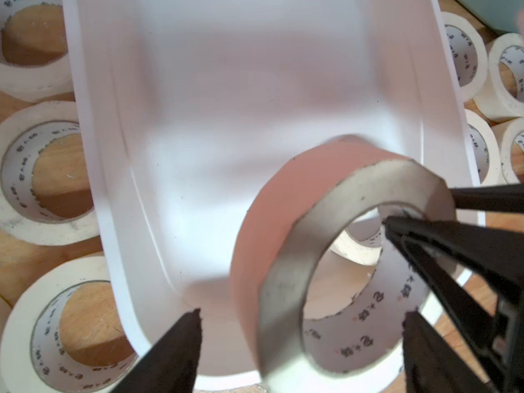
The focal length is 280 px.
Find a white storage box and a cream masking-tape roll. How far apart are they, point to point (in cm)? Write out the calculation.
White storage box: pixel (256, 42), depth: about 32.5 cm
Cream masking-tape roll: pixel (17, 140), depth: about 22.9 cm
Difference across the image: about 21.6 cm
Depth difference = 32.5 - 22.9 = 9.6 cm
Total distance = sqrt(difference across the image^2 + depth difference^2) = sqrt(21.6^2 + 9.6^2) = 23.6 cm
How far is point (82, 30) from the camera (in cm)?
20.1
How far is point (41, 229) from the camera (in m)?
0.224
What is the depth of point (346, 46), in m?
0.356
